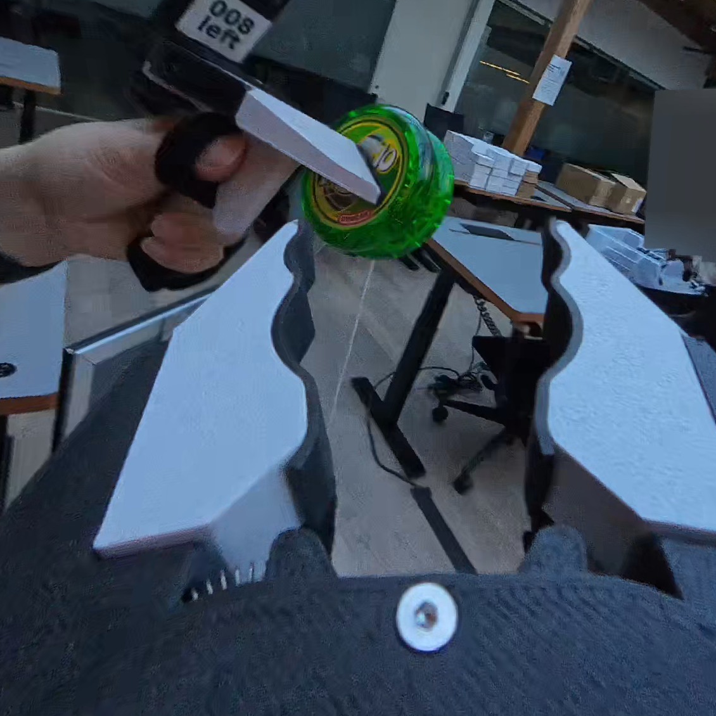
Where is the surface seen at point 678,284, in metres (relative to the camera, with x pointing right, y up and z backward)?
(1.448, 0.335, -2.066)

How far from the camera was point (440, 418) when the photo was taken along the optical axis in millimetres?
2289

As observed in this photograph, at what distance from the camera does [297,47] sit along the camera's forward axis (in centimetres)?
453.9

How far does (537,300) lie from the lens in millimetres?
1539

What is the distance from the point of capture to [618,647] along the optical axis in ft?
0.167

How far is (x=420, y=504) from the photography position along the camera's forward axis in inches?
75.03

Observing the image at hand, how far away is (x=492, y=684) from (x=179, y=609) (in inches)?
1.25

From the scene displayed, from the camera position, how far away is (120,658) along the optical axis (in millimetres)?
58

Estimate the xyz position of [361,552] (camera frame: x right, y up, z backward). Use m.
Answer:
(0.041, -0.551, -1.697)

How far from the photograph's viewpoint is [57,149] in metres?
0.238

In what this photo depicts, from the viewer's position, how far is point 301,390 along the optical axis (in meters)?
0.085

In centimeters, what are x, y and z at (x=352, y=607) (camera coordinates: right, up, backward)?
(0.1, -2.4, -5.7)

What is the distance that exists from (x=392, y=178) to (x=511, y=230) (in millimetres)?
2183

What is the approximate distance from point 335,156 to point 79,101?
5.143 m

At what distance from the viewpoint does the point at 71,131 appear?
23.7cm
